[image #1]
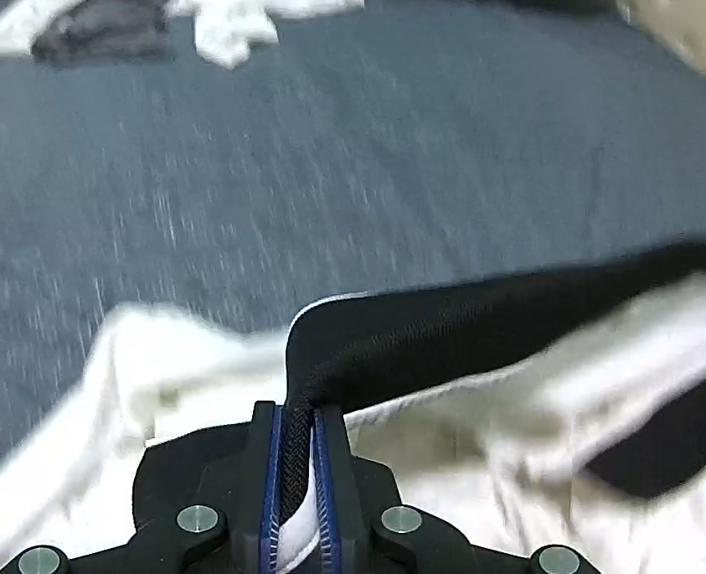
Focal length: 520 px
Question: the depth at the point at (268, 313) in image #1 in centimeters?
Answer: 28.6 cm

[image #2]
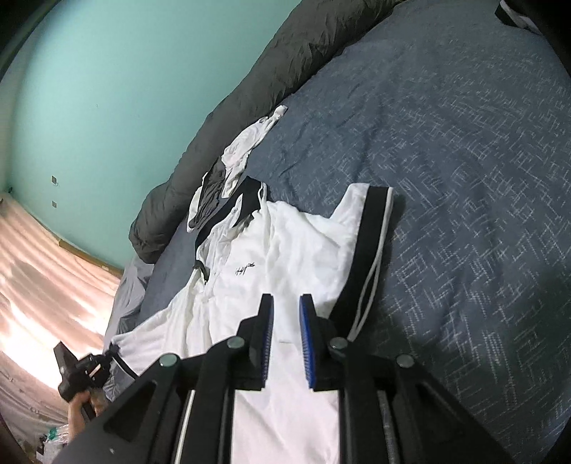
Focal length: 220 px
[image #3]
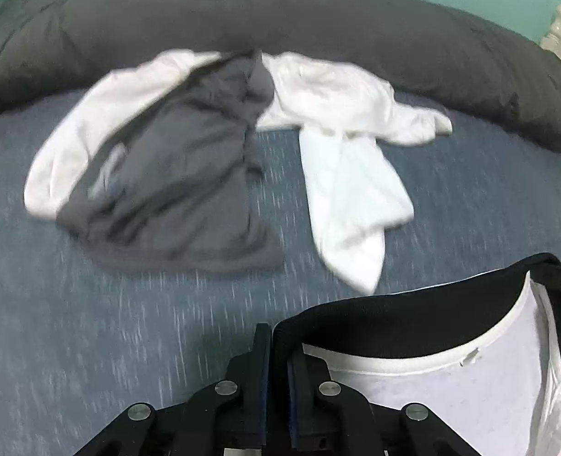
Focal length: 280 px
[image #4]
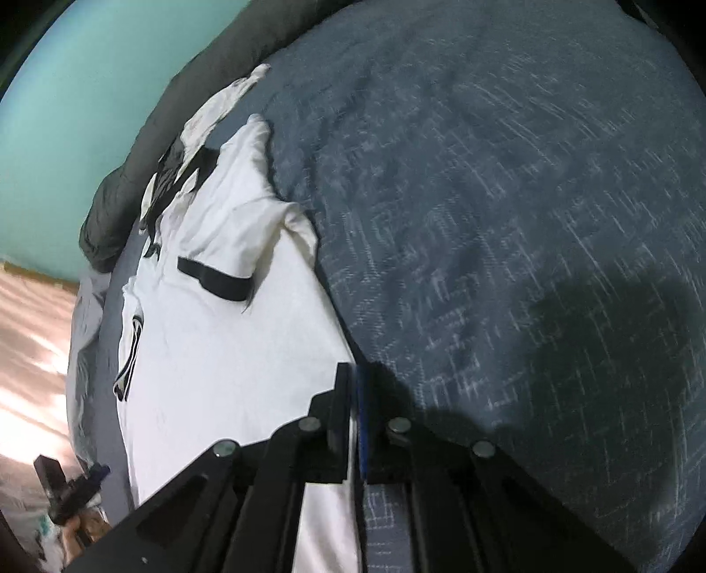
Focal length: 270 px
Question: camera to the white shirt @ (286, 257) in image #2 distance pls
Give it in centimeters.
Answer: 23.3 cm

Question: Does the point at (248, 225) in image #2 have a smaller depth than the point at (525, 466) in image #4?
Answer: no

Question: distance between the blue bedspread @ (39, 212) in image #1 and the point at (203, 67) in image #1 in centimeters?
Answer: 26.9 cm

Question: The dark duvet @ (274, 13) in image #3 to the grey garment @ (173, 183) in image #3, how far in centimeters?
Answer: 30.1 cm

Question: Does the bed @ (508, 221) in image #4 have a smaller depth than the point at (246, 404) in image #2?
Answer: yes

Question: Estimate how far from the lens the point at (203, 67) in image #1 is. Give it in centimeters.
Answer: 49.0 cm

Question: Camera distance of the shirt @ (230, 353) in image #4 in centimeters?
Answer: 16.6 cm

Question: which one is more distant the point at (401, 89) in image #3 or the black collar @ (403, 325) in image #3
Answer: the point at (401, 89) in image #3

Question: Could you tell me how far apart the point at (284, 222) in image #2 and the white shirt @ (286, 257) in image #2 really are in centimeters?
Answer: 5.2 cm

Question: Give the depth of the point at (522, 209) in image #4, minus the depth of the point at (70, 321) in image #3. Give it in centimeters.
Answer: -4.0 cm

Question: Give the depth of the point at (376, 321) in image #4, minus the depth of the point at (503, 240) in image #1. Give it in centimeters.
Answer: -25.9 cm

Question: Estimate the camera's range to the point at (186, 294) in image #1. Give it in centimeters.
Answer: 28.1 cm

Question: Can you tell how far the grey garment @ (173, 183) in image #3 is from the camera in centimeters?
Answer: 19.1 cm

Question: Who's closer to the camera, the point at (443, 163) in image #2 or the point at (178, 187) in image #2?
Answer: the point at (443, 163) in image #2

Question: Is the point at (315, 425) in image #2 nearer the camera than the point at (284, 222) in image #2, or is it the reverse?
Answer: the point at (315, 425) in image #2

